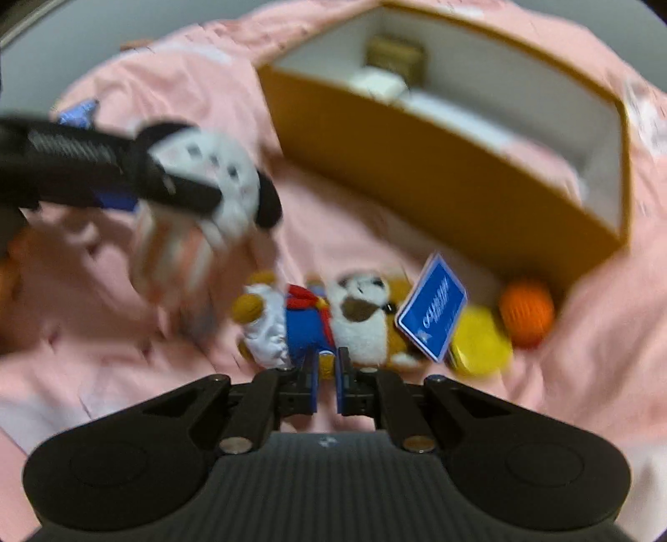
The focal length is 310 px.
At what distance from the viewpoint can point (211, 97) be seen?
12.02 inches

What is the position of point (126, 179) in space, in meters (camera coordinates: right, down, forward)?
(-0.080, -0.041, 0.100)

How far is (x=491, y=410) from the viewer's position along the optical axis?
68 mm

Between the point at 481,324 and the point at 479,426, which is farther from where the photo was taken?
the point at 481,324

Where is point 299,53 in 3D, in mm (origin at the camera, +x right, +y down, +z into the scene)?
(-27, -211, 232)

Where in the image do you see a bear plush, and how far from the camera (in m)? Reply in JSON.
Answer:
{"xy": [309, 325], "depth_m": 0.149}

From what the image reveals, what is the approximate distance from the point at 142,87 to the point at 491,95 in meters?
0.41

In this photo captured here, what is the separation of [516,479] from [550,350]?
0.19 meters

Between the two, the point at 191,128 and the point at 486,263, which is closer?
the point at 191,128

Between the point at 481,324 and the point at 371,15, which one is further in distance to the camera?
the point at 371,15

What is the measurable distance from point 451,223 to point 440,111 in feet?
0.60

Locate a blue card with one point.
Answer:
(434, 313)

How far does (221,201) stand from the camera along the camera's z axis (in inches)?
6.44

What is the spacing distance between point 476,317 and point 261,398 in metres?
0.19

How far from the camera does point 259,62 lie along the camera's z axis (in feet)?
0.68

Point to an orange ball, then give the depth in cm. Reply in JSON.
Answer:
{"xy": [527, 313], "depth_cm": 18.4}

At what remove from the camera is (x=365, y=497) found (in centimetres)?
4.1

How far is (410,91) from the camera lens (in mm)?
324

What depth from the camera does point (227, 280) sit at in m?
0.24

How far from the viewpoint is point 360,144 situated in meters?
0.22
